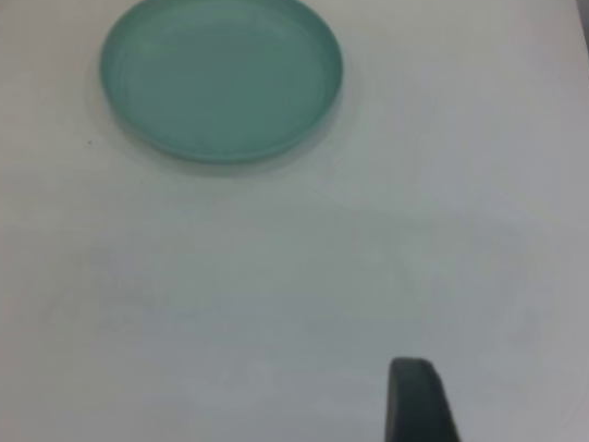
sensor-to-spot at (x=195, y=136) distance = 54 centimetres
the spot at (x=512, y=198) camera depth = 54 centimetres
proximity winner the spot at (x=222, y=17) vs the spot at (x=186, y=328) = the spot at (x=186, y=328)
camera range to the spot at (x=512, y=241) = 51 centimetres
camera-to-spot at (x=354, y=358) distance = 45 centimetres
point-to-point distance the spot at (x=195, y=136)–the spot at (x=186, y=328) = 17 centimetres
